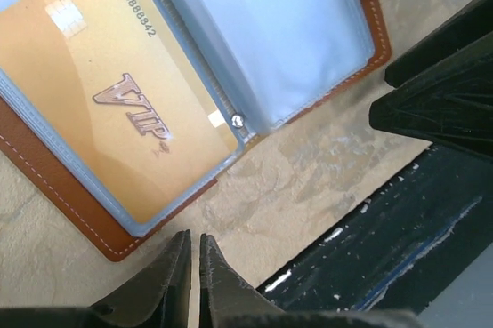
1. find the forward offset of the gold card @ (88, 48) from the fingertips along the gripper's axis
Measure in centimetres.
3.0cm in the pointing direction.
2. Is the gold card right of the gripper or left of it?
Left, no doubt.
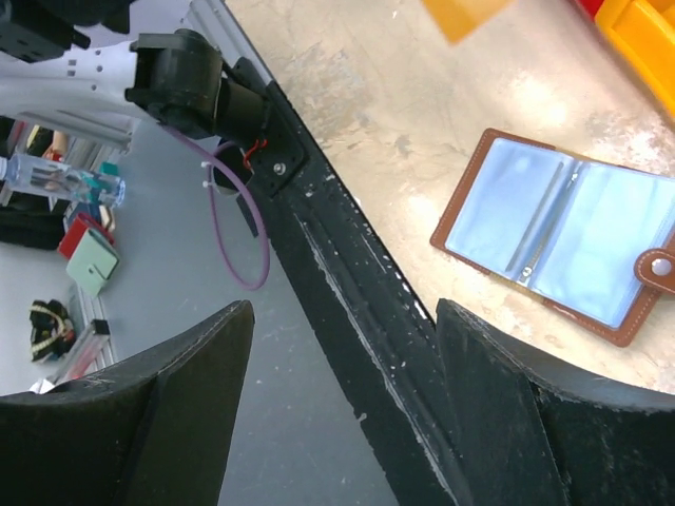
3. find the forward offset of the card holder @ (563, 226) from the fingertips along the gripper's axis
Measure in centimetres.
11.4cm in the pointing direction.
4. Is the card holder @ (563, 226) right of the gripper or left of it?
Right, no doubt.
